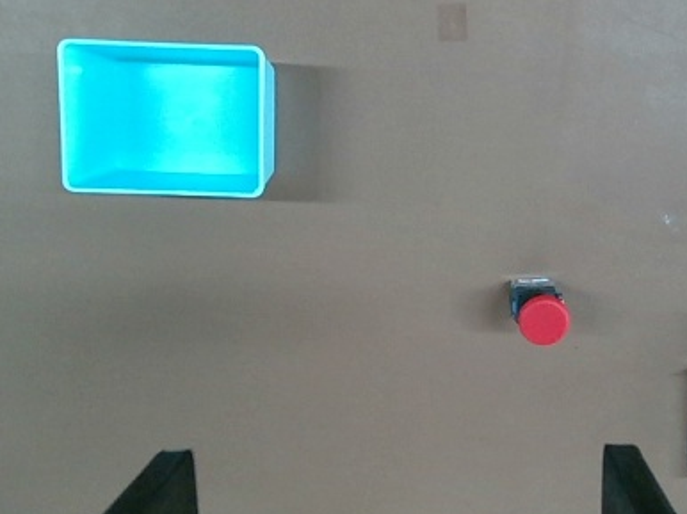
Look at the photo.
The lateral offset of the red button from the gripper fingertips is 3.3 in right.
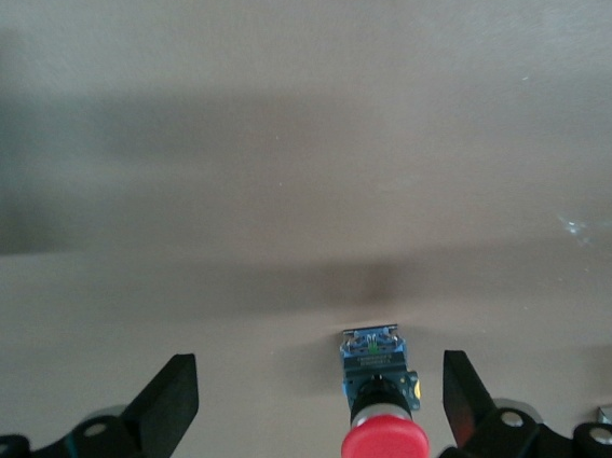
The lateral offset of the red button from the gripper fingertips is 1.0 in right.
